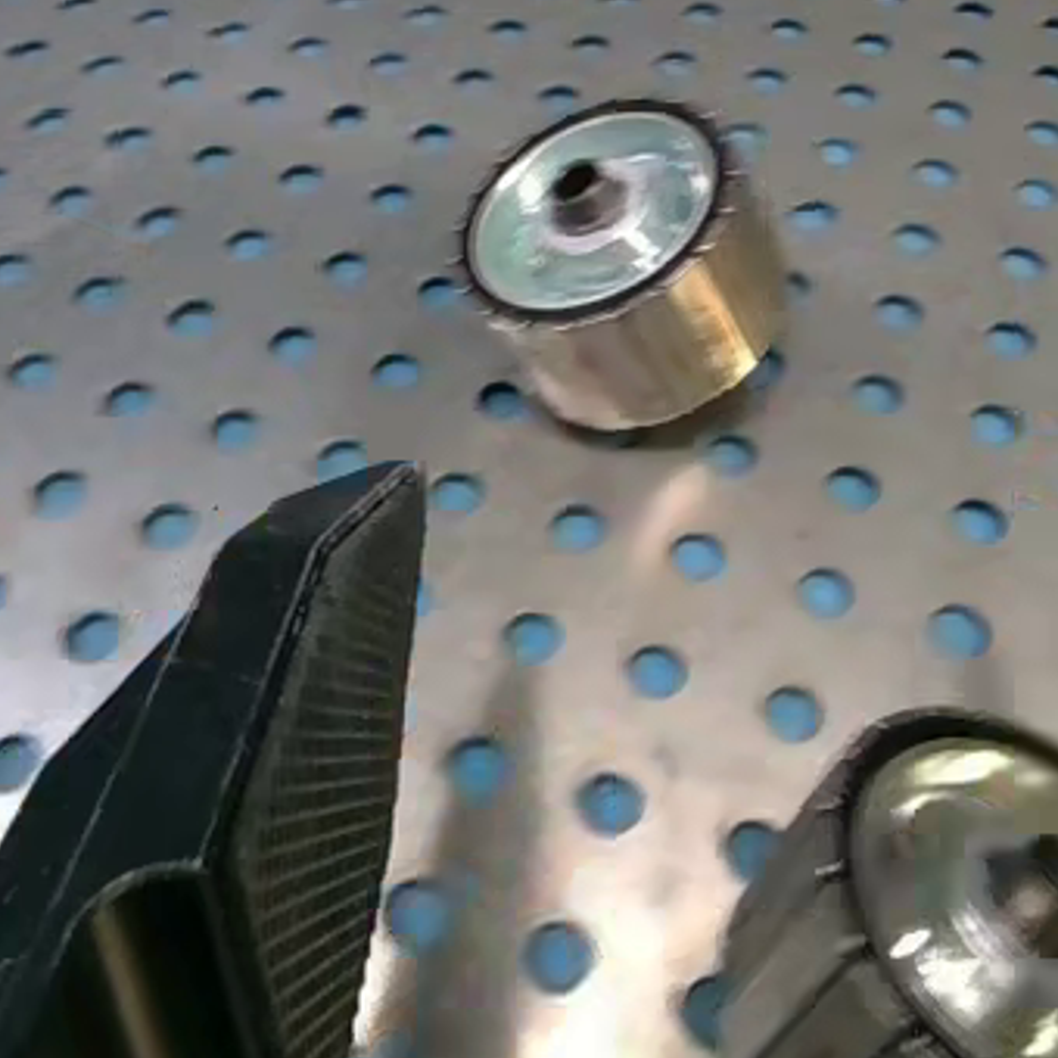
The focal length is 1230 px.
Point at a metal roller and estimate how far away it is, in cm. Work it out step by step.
Position in the image: (620, 259)
Edges: (552, 129), (705, 404)
Apparent size = sqrt((705 - 552)^2 + (404 - 129)^2) = 315 px
Actual size ≈ 3.9 cm
Distance = focal length * actual size / apparent size = 1230 * 3.9 / 315 = 15.2 cm
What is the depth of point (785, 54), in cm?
20.5
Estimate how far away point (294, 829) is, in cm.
7.0
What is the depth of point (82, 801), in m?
0.06
